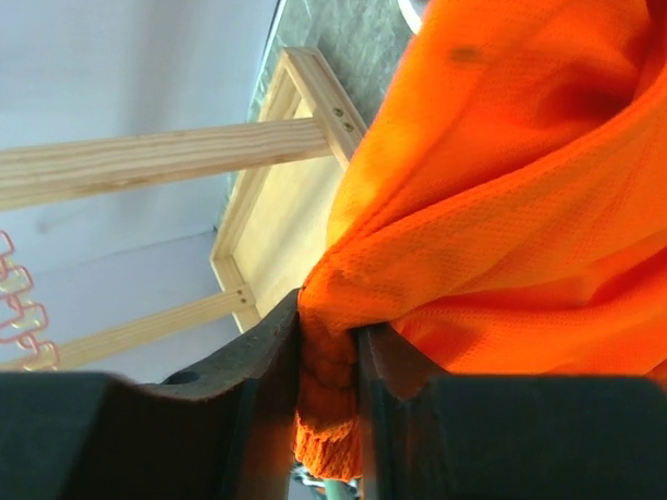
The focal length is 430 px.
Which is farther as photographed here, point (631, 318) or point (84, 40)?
point (84, 40)

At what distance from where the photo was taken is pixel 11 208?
334mm

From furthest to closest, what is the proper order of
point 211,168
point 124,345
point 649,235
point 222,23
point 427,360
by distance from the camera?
point 124,345
point 222,23
point 211,168
point 649,235
point 427,360

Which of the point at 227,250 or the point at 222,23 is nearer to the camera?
the point at 222,23

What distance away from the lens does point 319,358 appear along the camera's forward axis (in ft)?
0.399

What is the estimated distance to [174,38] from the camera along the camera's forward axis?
23.04 inches

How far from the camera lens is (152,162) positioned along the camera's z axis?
384 millimetres

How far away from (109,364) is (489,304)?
2.940ft

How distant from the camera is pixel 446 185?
126mm

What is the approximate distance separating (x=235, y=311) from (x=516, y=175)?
2.764 feet

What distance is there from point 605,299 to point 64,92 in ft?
2.171

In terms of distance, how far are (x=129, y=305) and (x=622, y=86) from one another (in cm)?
97.1

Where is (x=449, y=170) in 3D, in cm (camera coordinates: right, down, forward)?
(3.5, -2.4, 12.6)

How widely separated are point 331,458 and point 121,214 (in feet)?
2.800

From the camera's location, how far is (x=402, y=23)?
421 mm

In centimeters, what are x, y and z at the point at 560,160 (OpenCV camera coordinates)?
(6.8, -2.7, 12.5)

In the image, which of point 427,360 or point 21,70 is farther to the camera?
point 21,70

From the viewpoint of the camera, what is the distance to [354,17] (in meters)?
0.474

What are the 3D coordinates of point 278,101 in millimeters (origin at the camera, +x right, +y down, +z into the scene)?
(-74, -200, 578)

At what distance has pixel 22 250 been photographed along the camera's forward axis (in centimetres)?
81.0

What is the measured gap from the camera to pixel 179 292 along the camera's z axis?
38.85 inches

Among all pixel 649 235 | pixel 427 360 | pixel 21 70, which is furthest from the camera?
pixel 21 70

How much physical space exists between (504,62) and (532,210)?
47mm
